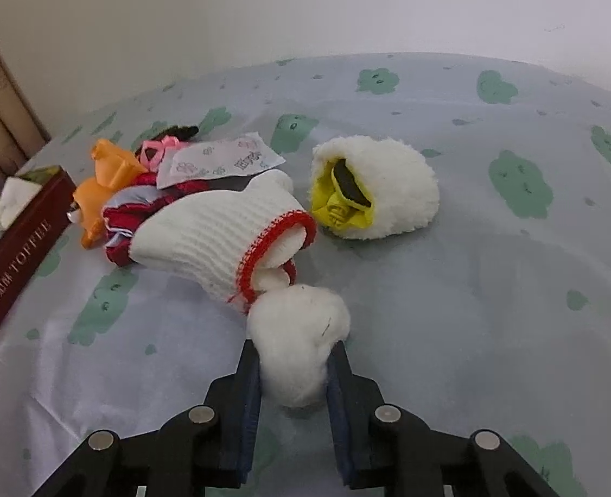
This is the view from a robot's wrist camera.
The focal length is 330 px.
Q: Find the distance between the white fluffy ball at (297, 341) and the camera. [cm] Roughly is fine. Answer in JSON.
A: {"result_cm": 11}
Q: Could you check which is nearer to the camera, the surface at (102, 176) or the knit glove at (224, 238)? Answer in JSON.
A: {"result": "knit glove at (224, 238)"}
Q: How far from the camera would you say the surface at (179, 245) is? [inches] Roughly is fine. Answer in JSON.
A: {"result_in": 6}
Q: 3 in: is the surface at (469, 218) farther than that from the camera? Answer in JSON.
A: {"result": true}
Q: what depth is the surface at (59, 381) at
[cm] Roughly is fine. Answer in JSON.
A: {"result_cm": 15}
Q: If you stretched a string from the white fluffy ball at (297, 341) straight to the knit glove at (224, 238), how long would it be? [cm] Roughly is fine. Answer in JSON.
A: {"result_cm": 6}
